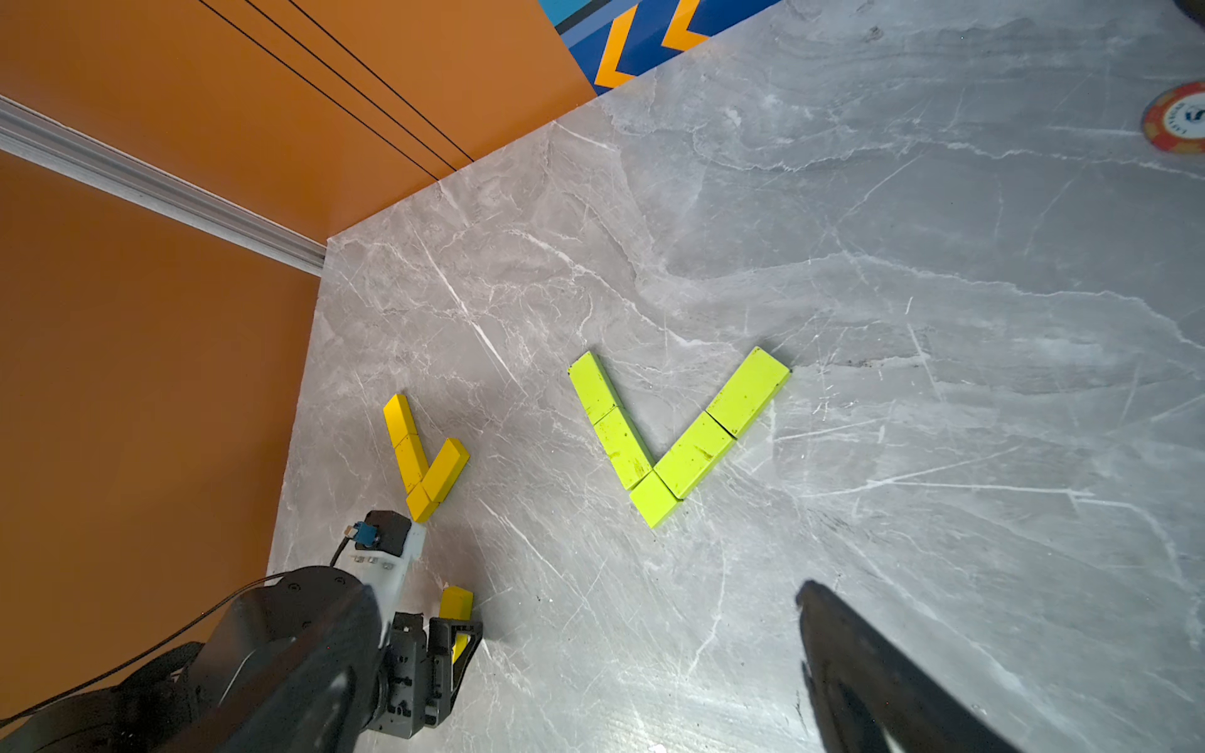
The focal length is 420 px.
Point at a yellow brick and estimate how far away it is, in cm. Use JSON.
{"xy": [441, 477], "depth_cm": 47.1}
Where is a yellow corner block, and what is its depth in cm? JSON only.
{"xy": [399, 419], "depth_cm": 53.3}
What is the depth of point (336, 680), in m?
0.081
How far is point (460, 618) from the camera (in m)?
0.412
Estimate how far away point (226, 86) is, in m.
0.494
